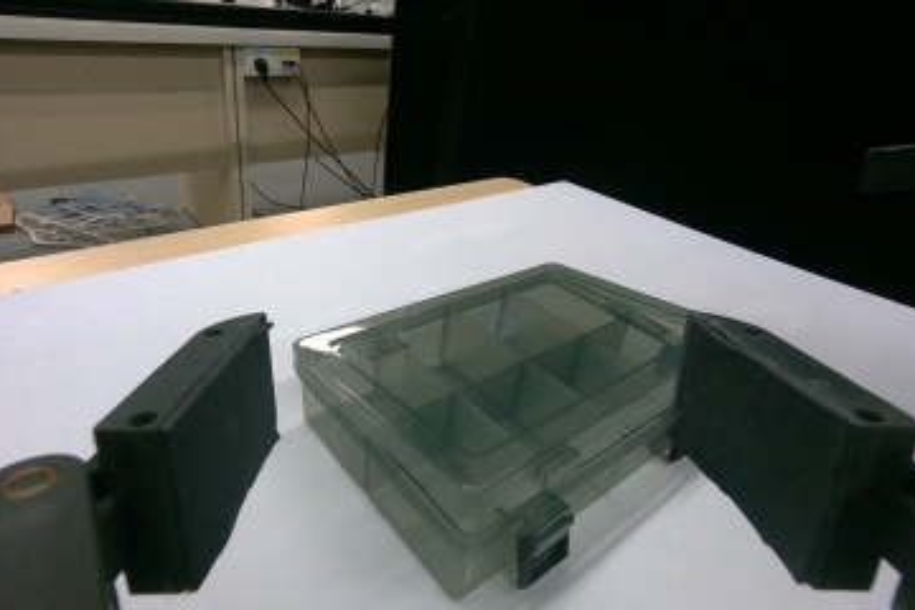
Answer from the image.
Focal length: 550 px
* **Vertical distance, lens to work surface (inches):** 8.0
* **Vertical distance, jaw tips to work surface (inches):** 5.6
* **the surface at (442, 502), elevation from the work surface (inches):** 1.6
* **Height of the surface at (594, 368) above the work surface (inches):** 1.1
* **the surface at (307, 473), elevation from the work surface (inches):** 0.0
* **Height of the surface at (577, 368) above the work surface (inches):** 0.9
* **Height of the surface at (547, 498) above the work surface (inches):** 1.5
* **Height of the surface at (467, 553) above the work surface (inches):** 1.3
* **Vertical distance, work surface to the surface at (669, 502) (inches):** 0.0
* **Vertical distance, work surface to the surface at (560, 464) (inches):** 1.7
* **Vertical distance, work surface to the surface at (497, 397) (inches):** 1.0
